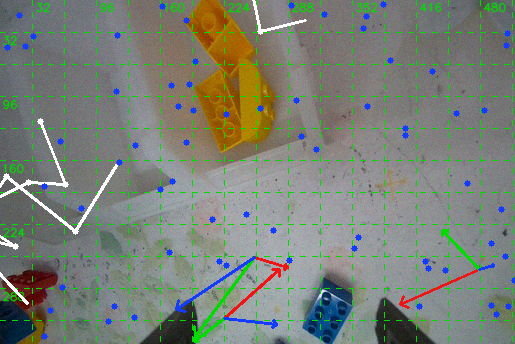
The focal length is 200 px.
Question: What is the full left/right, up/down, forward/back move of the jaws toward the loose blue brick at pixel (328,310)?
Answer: 3.9cm right, then 9.5cm down, then 6.6cm forward

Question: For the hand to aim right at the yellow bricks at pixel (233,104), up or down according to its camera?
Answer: up

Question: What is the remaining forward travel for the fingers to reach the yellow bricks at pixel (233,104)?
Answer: 15.0cm

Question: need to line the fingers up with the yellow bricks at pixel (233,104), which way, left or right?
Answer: left

